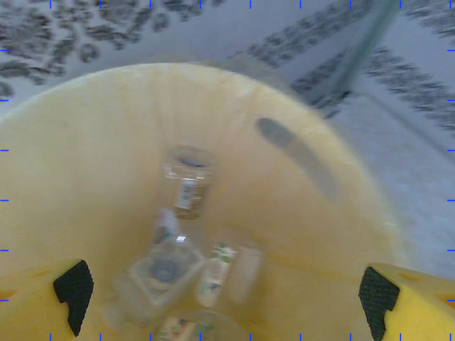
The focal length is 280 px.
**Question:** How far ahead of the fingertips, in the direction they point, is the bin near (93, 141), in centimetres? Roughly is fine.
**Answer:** About 15 cm

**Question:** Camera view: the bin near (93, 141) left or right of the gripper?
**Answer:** Left

